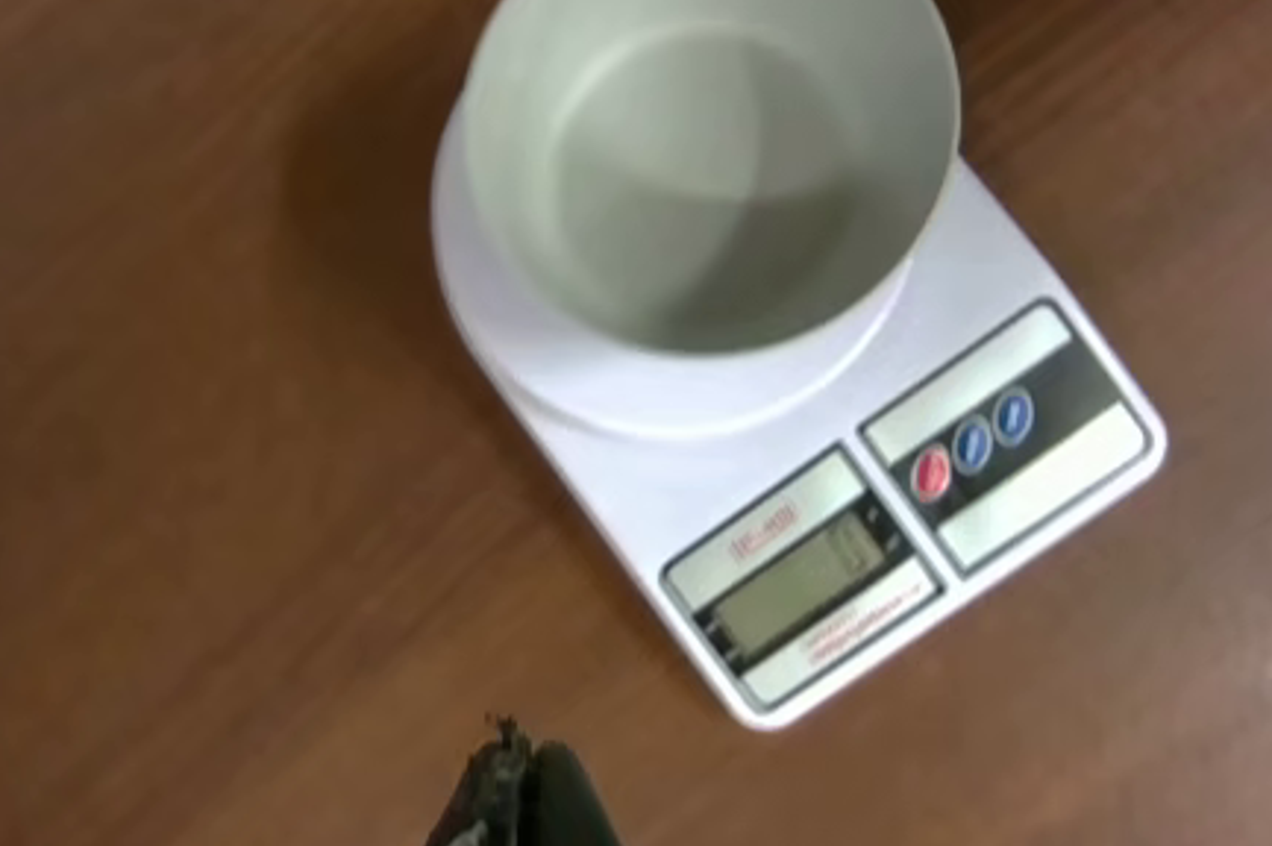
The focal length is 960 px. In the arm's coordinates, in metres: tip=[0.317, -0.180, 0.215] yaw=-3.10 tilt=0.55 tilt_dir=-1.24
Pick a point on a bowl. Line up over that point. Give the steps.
Bowl: at (706, 130)
Where the gripper would land: (655, 614)
Offset right in the image ~ 0.017 m
Offset up in the image ~ 0.141 m
Image right, in the arm's axes = (cos(yaw), sin(yaw)) = (cos(-3.10), sin(-3.10)) = (-0.999, -0.042)
Image up, in the arm's axes = (-sin(yaw), cos(yaw)) = (0.042, -0.999)
Move = offset right * image right + offset up * image up = 0.017 * (-0.999, -0.042) + 0.141 * (0.042, -0.999) = (-0.011, -0.142) m
New position = tip + move = (0.317, -0.180) + (-0.011, -0.142) = (0.306, -0.322) m
Length of the move = sqrt((-0.011)**2 + (-0.142)**2) = 0.142 m
Lined up already (within 0.02 m)? 0.142 >= 0.02, so no
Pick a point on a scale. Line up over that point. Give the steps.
Scale: at (894, 486)
Where the gripper would land: (655, 614)
Offset right in the image ~ 0.071 m
Offset up in the image ~ 0.040 m
Image right, in the arm's axes = (cos(yaw), sin(yaw)) = (cos(-3.10), sin(-3.10)) = (-0.999, -0.042)
Image up, in the arm's axes = (-sin(yaw), cos(yaw)) = (0.042, -0.999)
Move = offset right * image right + offset up * image up = 0.071 * (-0.999, -0.042) + 0.040 * (0.042, -0.999) = (-0.069, -0.043) m
New position = tip + move = (0.317, -0.180) + (-0.069, -0.043) = (0.248, -0.223) m
Length of the move = sqrt((-0.069)**2 + (-0.043)**2) = 0.081 m
Lined up already (within 0.02 m)? 0.081 >= 0.02, so no
